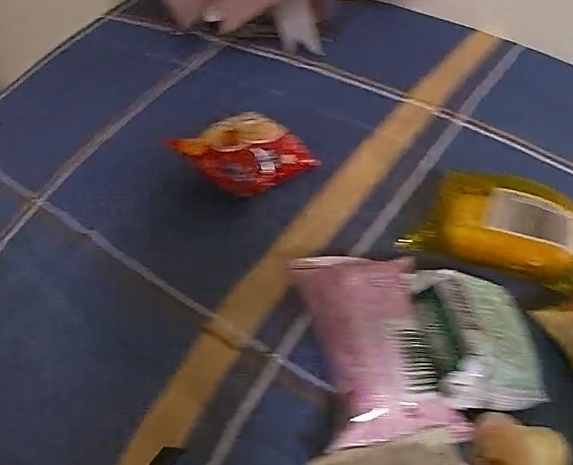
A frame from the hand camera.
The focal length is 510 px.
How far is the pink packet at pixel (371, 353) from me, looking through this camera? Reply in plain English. Roughly 8.5 in.
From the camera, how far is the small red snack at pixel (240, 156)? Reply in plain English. Its depth is about 11.9 in.
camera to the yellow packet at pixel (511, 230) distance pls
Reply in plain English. 9.3 in.
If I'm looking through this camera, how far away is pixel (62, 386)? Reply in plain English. I'd estimate 10.3 in.
